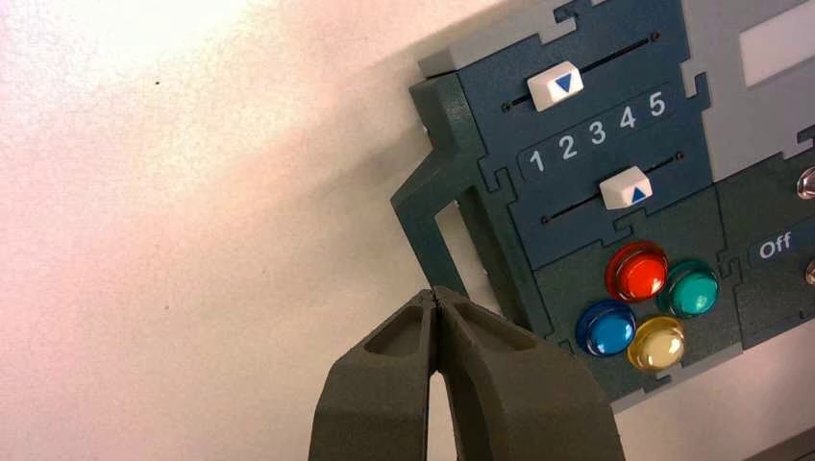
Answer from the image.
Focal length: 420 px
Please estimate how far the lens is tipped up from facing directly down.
19°
